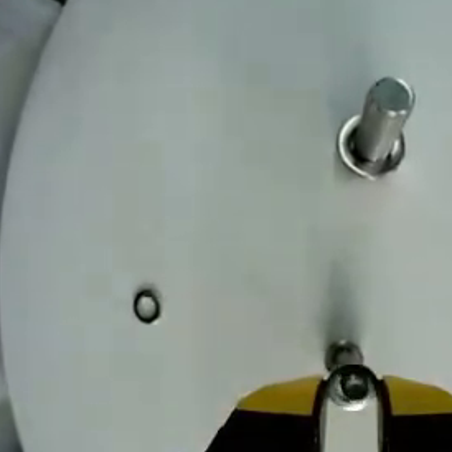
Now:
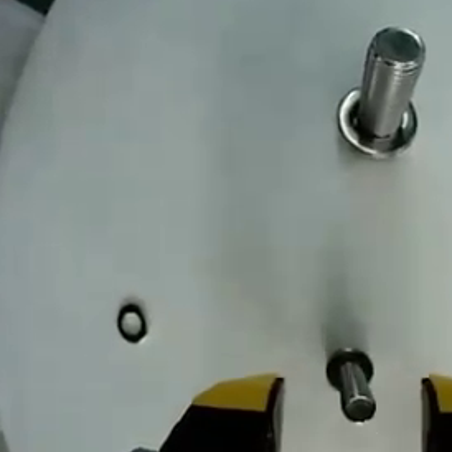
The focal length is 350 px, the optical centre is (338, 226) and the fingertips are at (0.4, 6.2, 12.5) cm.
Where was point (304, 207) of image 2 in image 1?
[305, 216]
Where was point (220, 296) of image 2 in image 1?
[228, 289]
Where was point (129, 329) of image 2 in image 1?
[144, 312]
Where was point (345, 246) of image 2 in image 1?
[339, 253]
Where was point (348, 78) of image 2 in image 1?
[347, 99]
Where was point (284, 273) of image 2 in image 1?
[288, 273]
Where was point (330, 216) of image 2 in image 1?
[327, 226]
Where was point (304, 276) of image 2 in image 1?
[305, 277]
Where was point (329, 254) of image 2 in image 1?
[324, 260]
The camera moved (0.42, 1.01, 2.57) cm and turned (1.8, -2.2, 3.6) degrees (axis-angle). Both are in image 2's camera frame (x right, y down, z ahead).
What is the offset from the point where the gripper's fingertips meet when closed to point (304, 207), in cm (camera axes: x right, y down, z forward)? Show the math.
Same point in image 1: (305, 216)
Lens distortion: small
Without the rotation = (305, 216) rotated by (-1.8, 2.2, -3.6) degrees = (318, 229)
Disparity in y = 229 - 207 = 22 px
Pixels from centre = 229 - 226 = 3 px
Depth = (focal length × move down - pixels from centre × move ahead) / disparity = (350 × 1.01 - 3 × 2.57) / 22 = (353.5 - 7.71) / 22 = 345.79 / 22 = 15.7 cm
Right of the camera = (x - centre x) × depth / focal length = (304 - 338) × 15.7 / 350 = -1.5 cm
Down from the camera = (y - centre y) × depth / focal length = (207 - 226) × 15.7 / 350 = -0.9 cm
Offset = (right, down, depth) - fingertips = (-1.5, -0.9, 15.7) - (0.4, 6.2, 12.5) = (-1.9, -7.1, 3.2) cm
If I closed now, would that point be between the fingertips? no
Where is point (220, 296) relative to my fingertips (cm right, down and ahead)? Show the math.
Same point in image 1: (228, 289)
Lens distortion: small
Without the rotation = (228, 289) rotated by (-1.8, 2.2, -3.6) degrees = (246, 306)
Disparity in x = 246 - 220 = 26 px
Pixels from centre = 246 - 338 = -92 px
Depth = (focal length × move right - pixels from centre × move ahead) / disparity = (350 × 0.42 - (-92) × 2.57) / 26 = (147 - (-236.44)) / 26 = 383.44 / 26 = 14.7 cm
Right of the camera ≈ -5.2 cm
Down from the camera ≈ 3.1 cm
Offset = (right, down, depth) - fingertips = (-5.2, 3.1, 14.7) - (0.4, 6.2, 12.5) = (-5.6, -3.1, 2.2) cm
If I closed now, would that point be between the fingertips? no
